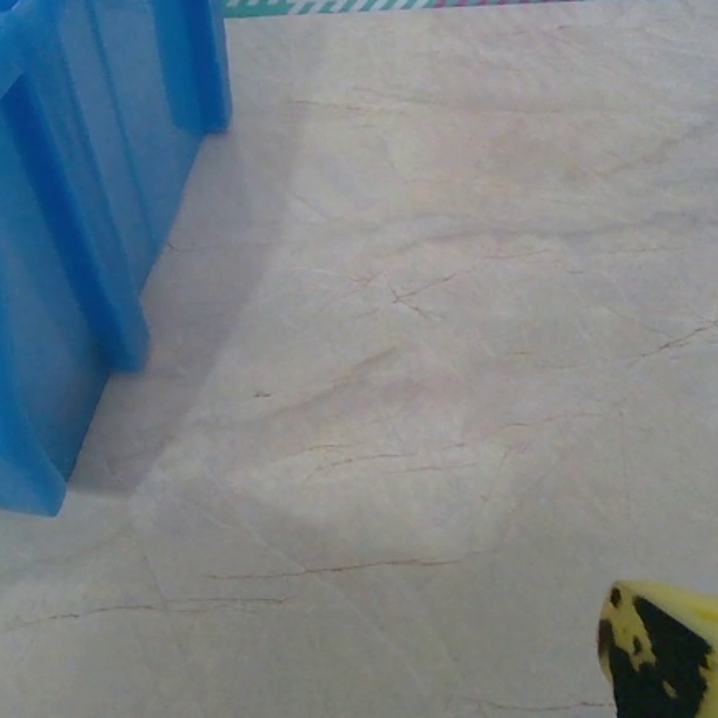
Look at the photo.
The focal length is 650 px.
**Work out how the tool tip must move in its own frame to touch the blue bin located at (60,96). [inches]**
1.8 to the left, 2.5 up, 3.3 forward

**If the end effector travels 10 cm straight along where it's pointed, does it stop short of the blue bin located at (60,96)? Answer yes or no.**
No.

